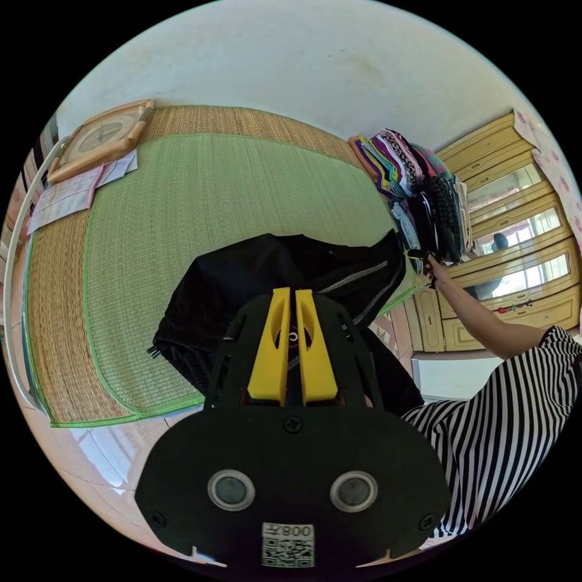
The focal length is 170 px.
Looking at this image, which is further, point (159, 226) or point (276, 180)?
point (276, 180)

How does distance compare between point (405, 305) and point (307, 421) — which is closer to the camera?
point (307, 421)

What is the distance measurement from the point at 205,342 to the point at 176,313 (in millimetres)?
83

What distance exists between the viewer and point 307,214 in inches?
22.00

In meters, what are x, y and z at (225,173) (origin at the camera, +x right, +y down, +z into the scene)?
(-0.219, -0.386, 0.431)

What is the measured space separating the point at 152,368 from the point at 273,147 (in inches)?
33.33

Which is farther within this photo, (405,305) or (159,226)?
(405,305)

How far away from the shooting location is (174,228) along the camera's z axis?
343mm

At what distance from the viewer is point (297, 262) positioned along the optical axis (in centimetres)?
45.4

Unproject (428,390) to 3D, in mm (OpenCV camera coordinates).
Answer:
(2048, 1456, 1878)

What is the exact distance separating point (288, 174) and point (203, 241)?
42.6cm

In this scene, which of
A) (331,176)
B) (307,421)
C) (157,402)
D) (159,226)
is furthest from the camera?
(331,176)

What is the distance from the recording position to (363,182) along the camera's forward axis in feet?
2.786

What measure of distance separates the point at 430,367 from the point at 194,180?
2909 mm

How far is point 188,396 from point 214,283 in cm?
25.5

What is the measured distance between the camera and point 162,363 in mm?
274

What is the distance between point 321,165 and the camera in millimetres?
676

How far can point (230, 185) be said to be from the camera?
0.435 m

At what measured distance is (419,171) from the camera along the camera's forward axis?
0.698 meters

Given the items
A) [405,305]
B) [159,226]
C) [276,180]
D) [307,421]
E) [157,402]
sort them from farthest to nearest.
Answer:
1. [405,305]
2. [276,180]
3. [159,226]
4. [157,402]
5. [307,421]

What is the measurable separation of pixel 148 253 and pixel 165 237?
5.8 cm

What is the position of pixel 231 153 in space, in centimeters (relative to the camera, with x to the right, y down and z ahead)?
(-22.3, -50.1, 45.1)

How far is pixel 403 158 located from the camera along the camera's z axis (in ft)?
2.377
